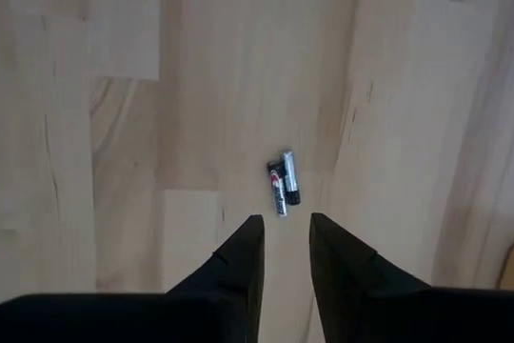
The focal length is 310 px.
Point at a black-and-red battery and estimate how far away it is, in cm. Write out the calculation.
Pixel: (281, 168)
Endpoints: (271, 185), (296, 181)
Size in pixels = √((296 − 271)² + (185 − 181)²) = 25 px
Real size ≈ 2.0 cm
Depth = focal length × real size / size in pixels = 310 × 2.0 / 25 = 24.8 cm
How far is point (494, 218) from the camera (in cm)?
28.4
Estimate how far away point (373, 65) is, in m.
0.235
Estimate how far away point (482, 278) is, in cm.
29.9
